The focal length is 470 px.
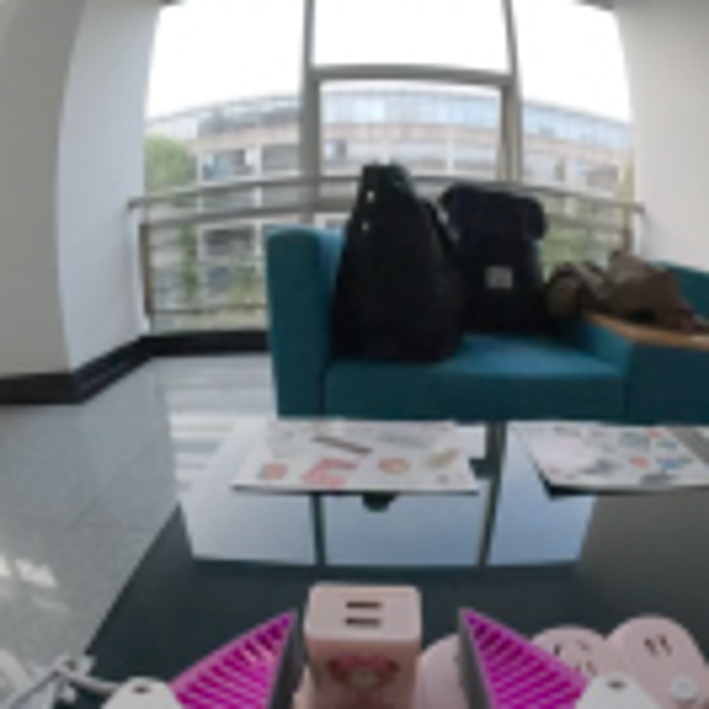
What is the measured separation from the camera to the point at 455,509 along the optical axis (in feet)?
1.130

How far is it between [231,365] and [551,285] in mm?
1933

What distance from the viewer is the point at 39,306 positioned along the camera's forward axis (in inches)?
81.46

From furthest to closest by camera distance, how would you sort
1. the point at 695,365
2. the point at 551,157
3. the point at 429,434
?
the point at 551,157
the point at 695,365
the point at 429,434

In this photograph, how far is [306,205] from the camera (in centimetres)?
280.6

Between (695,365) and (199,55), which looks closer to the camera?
(695,365)

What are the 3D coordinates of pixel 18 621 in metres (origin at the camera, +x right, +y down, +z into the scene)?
(-0.763, 0.540, 0.692)

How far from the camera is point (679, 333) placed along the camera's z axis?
2.801 ft

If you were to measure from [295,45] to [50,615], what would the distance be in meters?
3.311

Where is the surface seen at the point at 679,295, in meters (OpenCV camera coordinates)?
(0.744, -0.172, 0.884)

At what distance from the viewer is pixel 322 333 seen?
0.860 metres

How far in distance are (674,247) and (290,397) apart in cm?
241.9

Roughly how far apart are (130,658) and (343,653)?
15.1 centimetres

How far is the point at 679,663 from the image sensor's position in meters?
0.138

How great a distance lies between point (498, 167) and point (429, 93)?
67.1 cm

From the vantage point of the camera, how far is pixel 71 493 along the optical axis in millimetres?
1247

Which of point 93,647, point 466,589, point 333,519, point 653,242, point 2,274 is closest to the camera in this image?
point 93,647

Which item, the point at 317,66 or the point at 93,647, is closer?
the point at 93,647

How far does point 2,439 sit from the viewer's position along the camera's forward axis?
167.0cm

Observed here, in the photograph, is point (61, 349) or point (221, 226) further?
point (221, 226)

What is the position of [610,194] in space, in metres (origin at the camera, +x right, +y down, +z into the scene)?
(1.649, -1.133, 2.618)

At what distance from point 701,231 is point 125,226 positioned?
3.336 m

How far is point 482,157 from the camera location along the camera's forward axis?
2.726 meters
